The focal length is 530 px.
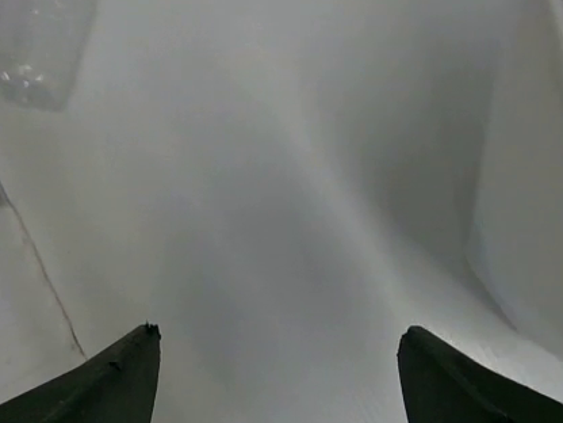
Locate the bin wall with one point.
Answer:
(536, 201)

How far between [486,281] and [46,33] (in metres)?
0.39

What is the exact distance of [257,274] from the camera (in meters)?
0.38

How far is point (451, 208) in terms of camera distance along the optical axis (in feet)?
1.20

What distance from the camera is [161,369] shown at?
384mm

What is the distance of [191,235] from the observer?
1.307 feet

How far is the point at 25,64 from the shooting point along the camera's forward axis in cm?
44.8

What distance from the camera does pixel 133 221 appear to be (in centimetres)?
40.9

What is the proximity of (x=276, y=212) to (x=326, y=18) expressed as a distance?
0.490ft

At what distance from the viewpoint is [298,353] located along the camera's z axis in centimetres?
36.8

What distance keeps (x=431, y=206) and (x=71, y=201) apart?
274 millimetres

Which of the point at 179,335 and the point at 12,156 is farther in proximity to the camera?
the point at 12,156

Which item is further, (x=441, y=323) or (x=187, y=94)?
(x=187, y=94)

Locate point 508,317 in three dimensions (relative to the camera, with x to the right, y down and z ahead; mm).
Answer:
(148, 69, 340)

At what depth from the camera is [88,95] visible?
0.43 meters

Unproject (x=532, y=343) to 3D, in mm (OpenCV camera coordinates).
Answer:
(165, 86, 339)

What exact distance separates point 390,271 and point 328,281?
0.04 metres

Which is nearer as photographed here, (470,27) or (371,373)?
(371,373)

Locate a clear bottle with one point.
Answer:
[42, 18]
